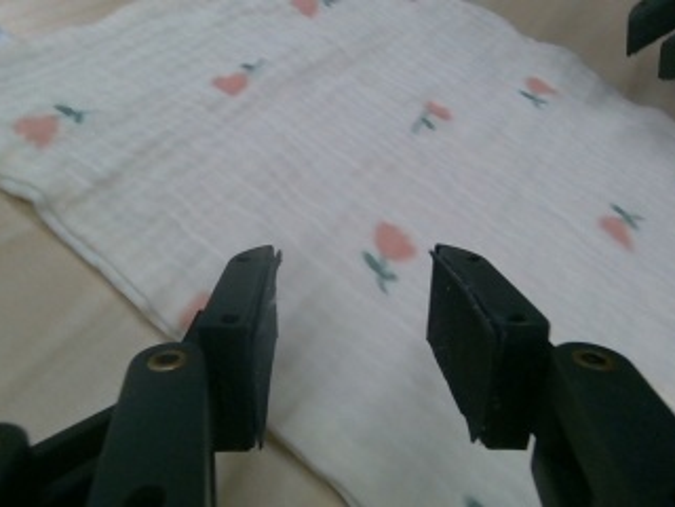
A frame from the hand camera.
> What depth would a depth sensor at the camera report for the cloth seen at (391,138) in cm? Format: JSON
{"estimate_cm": 20.5}
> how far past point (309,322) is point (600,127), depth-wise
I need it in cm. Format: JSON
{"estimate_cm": 10.7}
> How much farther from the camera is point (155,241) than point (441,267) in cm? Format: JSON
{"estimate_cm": 5.0}
